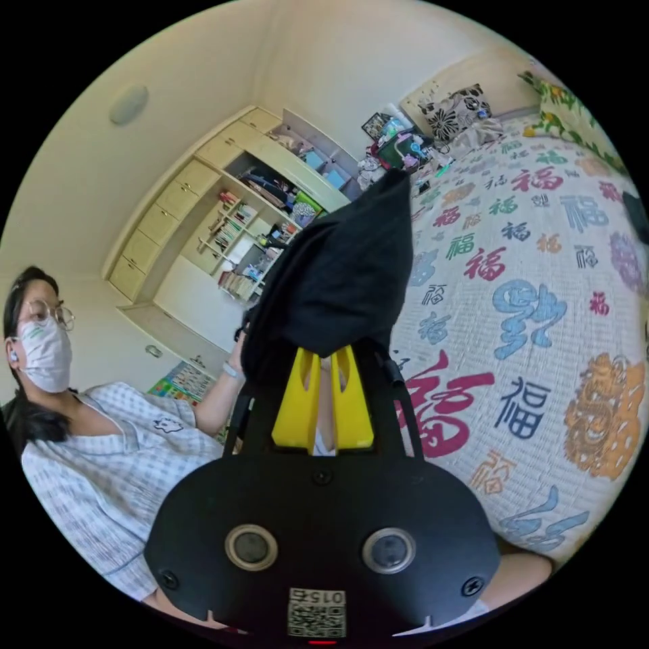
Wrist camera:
> In terms of distance to the camera, which is greater: the surface at 289,233 or the surface at 439,188? Use a full sentence.
Of the surface at 289,233 and the surface at 439,188, the one sitting further away is the surface at 289,233.
> Is the surface at 433,367 further away from the camera than the surface at 468,443? Return a boolean.
true
> what is distance of the surface at 207,362 to the camera
Give it in cm. Use a full sentence.
From the lens, the surface at 207,362 is about 209.9 centimeters away.
> Work out how far the surface at 230,257 is from the camera's viewpoint. Give it in cm. Use a full sentence.
Looking through the camera, the surface at 230,257 is about 243.1 centimeters away.
> Tell me the distance between the camera and the surface at 263,447. Give it in cm. Use a full sentence.
The z-distance from the camera to the surface at 263,447 is 5.6 centimeters.
